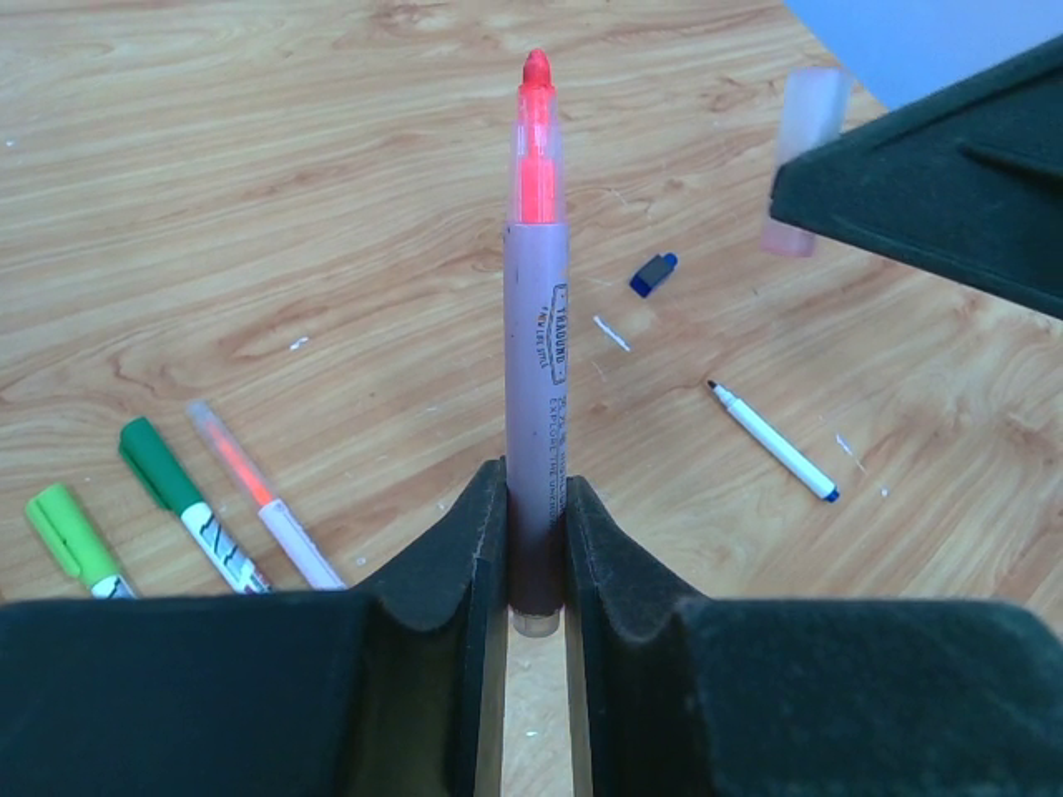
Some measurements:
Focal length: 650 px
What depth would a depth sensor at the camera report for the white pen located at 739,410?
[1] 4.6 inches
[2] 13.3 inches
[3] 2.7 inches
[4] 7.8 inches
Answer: [2]
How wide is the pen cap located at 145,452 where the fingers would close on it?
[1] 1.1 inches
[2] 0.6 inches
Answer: [2]
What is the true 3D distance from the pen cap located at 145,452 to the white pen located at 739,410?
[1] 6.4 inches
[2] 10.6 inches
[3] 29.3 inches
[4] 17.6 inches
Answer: [2]
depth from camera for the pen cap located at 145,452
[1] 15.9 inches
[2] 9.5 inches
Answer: [2]
